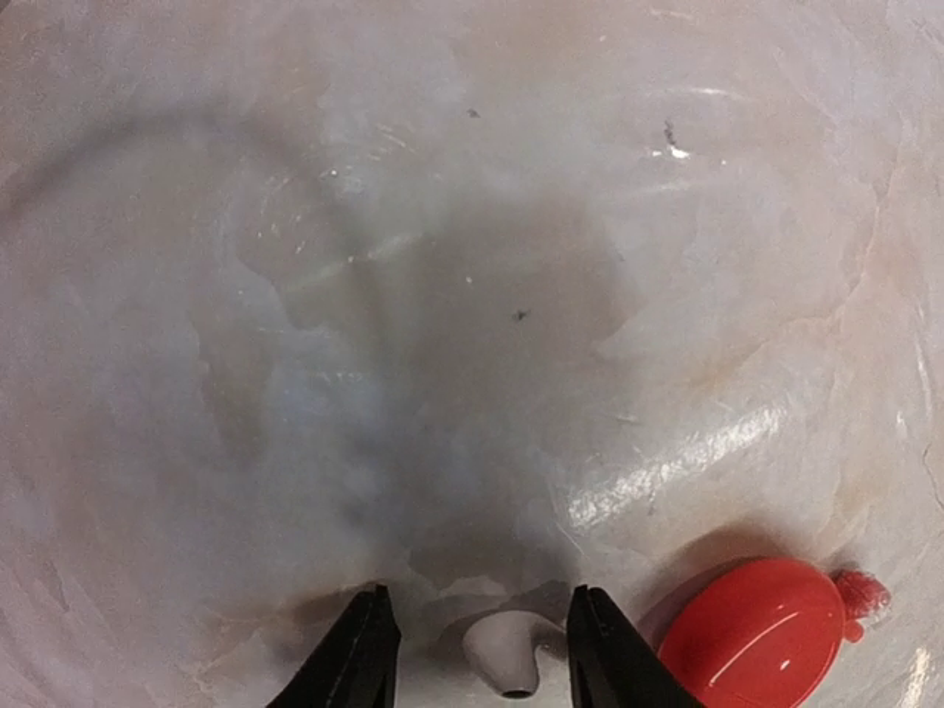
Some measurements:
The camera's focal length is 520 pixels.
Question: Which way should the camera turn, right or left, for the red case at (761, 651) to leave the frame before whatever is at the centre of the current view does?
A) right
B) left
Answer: B

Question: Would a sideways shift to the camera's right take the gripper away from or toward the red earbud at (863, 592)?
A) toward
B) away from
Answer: A

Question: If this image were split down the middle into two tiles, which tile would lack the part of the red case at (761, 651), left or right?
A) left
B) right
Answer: A

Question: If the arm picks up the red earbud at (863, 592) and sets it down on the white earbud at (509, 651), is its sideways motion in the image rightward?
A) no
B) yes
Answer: A

